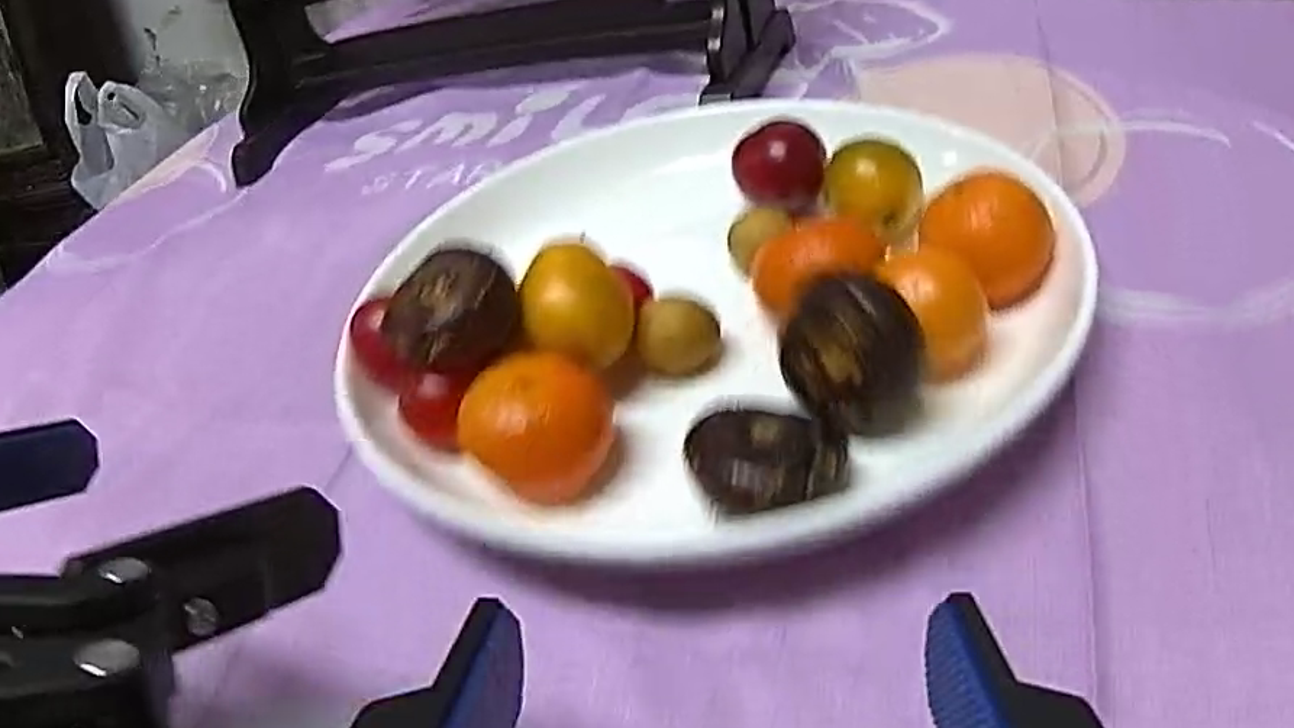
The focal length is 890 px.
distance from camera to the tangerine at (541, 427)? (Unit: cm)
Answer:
Its depth is about 23.7 cm.
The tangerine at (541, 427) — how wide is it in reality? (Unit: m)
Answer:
The tangerine at (541, 427): about 0.045 m.
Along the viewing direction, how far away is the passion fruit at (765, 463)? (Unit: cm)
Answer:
Its depth is about 22.2 cm.
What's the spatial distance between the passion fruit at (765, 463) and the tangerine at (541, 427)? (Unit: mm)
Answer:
That's roughly 62 mm.
